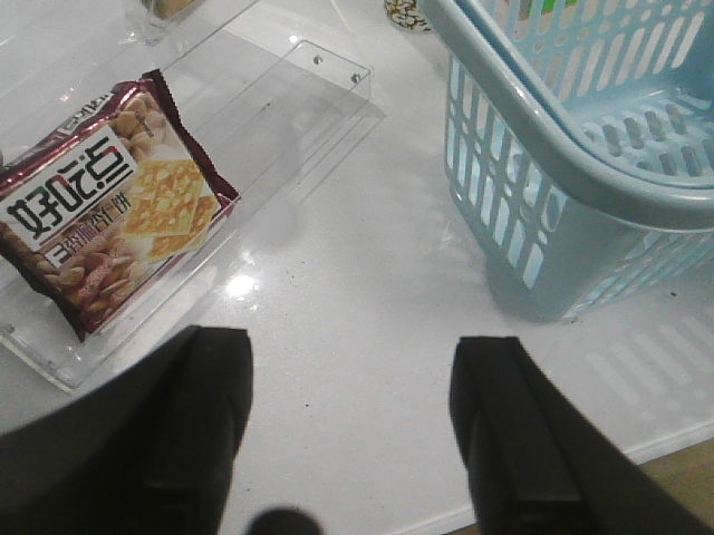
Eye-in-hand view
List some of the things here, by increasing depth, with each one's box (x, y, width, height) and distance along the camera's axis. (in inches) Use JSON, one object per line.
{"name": "light blue plastic basket", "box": [419, 0, 295, 318], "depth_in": 9.2}
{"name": "brown snack package", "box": [0, 71, 238, 269], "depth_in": 13.7}
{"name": "clear plastic tray", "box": [0, 29, 370, 359], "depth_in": 20.1}

